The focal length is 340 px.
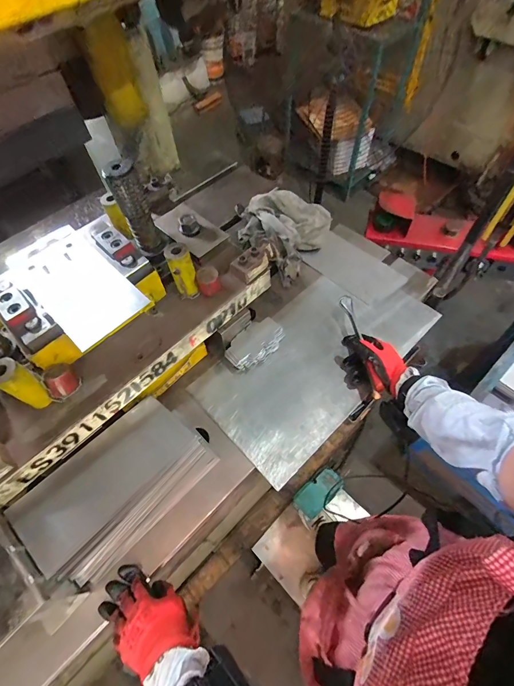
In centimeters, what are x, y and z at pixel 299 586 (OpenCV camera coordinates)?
(14.7, 85.2, 118.6)

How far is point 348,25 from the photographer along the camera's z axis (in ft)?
6.121

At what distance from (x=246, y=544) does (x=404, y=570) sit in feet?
3.143

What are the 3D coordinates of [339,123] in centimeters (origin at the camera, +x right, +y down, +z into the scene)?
(53.9, -143.1, 220.5)

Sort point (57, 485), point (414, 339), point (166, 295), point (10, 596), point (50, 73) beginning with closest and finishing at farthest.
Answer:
point (50, 73) < point (10, 596) < point (57, 485) < point (166, 295) < point (414, 339)

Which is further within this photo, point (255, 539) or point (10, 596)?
point (255, 539)

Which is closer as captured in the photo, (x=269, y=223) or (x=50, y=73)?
(x=50, y=73)

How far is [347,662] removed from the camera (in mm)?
406

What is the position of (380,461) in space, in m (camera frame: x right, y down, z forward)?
(0.557, 0.536, 1.527)

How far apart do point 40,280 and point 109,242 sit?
12.5 cm

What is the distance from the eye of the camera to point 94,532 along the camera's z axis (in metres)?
0.509

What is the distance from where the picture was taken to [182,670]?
14.79 inches

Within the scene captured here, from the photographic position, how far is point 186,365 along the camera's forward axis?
0.658 metres

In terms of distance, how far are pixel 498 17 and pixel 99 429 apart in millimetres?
2901

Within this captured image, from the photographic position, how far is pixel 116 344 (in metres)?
0.564

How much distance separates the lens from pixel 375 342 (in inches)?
24.81

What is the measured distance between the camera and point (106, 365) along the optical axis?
56.2cm

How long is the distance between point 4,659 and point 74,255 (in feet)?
2.057

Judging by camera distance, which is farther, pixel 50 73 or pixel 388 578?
pixel 388 578

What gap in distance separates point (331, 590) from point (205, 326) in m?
0.472

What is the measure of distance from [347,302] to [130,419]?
48.3 cm

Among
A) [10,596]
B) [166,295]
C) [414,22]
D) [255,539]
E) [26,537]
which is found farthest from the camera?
[414,22]

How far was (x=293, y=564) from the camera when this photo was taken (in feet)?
3.991
